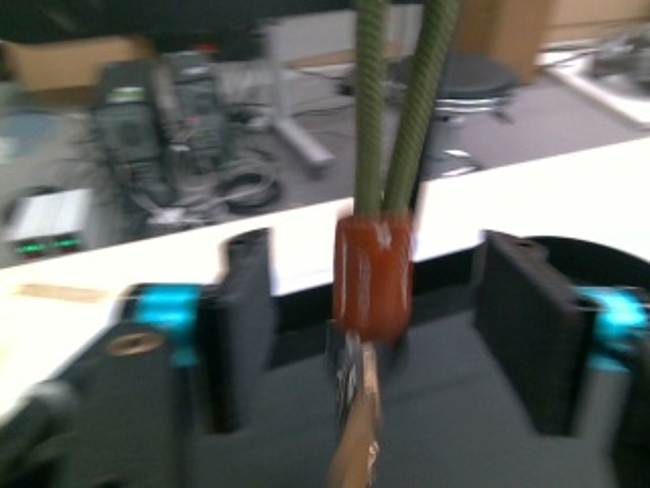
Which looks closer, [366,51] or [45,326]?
[366,51]

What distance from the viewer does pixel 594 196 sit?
344 millimetres

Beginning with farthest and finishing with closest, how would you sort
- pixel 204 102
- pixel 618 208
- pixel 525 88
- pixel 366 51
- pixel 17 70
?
pixel 525 88, pixel 17 70, pixel 204 102, pixel 618 208, pixel 366 51

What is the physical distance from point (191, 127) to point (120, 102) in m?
0.276

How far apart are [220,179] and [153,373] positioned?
60.14 inches

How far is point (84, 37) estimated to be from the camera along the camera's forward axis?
10.5 cm

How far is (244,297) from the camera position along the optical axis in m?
0.082

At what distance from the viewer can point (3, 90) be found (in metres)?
2.265

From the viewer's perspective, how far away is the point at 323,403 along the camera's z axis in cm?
21.7

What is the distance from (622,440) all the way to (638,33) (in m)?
2.550

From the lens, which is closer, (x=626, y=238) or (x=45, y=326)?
(x=45, y=326)

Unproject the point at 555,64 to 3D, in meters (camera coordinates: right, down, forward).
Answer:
(1.222, -0.954, 2.300)

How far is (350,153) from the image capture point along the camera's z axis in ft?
5.624

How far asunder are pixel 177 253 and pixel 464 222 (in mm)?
213

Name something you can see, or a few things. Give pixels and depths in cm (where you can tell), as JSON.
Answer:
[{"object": "red-brown sleeve", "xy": [370, 275], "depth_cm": 10.1}, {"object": "doubled green cord", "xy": [368, 112]}]

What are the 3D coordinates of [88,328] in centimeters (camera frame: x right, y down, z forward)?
(-14.6, 5.2, 27.4)

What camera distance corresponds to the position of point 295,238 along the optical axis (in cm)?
33.0

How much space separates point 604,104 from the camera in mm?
1945
